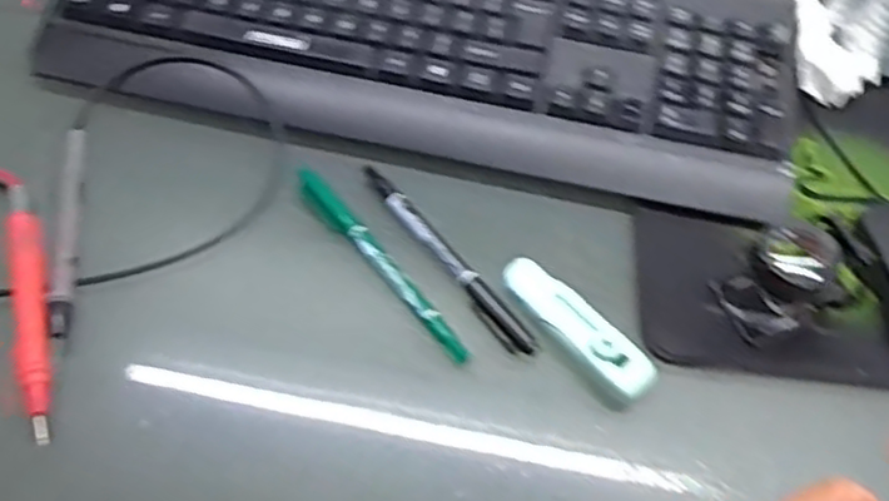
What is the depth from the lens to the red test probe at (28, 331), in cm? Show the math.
Edges: (22, 184), (38, 445)
Physical span across the view ≈ 12.6 cm
Span in the image = √((38 - 22)² + (445 - 184)²) = 261 px
Focal length ≈ 820 px
Depth = focal length · physical span / span in the image = 820 · 12.6 / 261 = 39.6 cm
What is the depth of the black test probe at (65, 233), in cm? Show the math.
Edges: (76, 128), (58, 337)
Physical span across the view ≈ 10.8 cm
Span in the image = √((76 - 58)² + (337 - 128)²) = 210 px
Depth = focal length · physical span / span in the image = 820 · 10.8 / 210 = 42.2 cm
